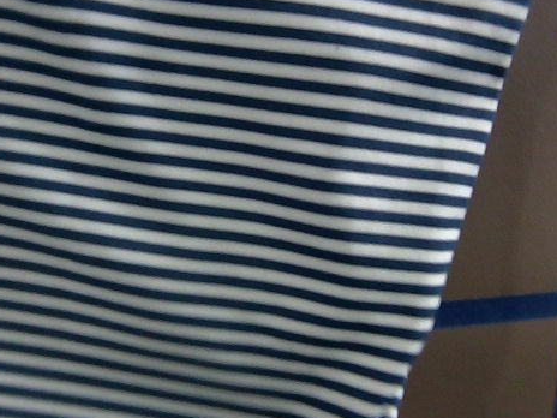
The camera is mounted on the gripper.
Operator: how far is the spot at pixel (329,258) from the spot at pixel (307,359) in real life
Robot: 3.3 cm.
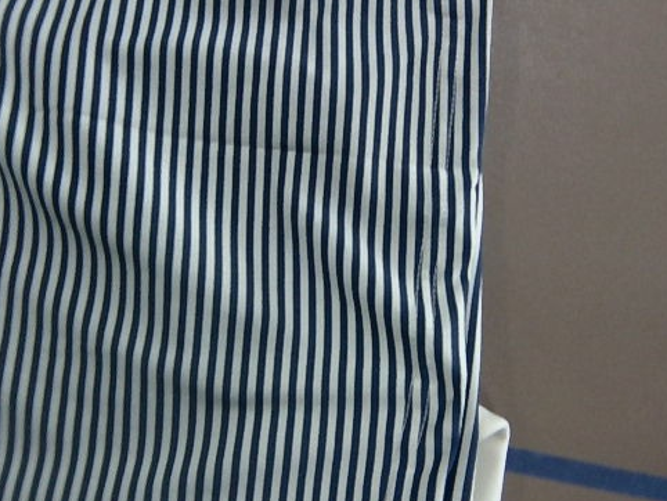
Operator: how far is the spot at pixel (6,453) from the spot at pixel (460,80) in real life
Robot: 22.4 cm.
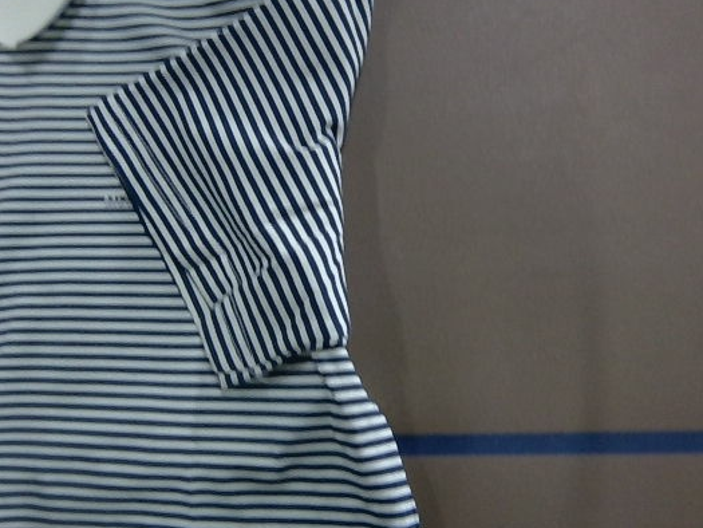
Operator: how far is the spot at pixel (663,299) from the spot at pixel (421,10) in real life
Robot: 17.8 cm.
